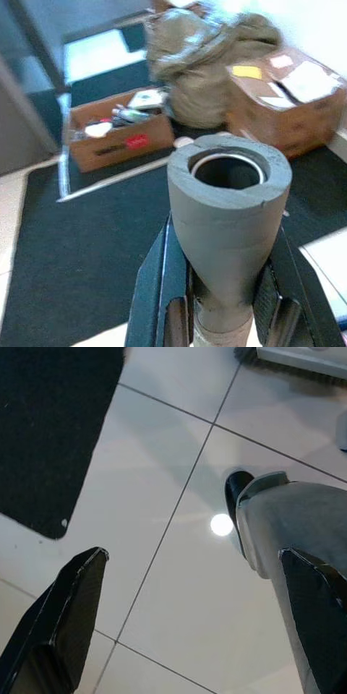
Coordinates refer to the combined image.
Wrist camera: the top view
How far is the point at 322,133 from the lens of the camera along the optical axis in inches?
39.80

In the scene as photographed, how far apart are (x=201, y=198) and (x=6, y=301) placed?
114.4 centimetres

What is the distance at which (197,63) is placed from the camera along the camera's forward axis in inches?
45.34

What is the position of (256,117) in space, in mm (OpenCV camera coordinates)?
(292, -197, 1015)

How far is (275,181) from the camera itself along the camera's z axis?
0.206ft

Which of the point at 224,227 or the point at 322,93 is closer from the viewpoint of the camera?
the point at 224,227

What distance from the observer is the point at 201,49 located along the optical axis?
45.10 inches

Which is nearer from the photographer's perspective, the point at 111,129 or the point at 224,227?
the point at 224,227

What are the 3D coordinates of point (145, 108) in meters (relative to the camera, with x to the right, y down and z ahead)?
(-0.126, -0.298, 1.358)

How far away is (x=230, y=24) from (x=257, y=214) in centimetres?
121.8

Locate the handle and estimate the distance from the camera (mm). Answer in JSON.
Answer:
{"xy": [228, 209], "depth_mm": 57}

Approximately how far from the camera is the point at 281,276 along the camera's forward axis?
0.223ft

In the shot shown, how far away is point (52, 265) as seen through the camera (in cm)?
103.7

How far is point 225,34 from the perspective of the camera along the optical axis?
1.11 meters

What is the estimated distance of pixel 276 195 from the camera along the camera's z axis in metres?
0.06

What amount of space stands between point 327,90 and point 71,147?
993 millimetres

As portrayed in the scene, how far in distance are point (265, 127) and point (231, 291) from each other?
0.97m

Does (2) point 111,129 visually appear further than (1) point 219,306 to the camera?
Yes
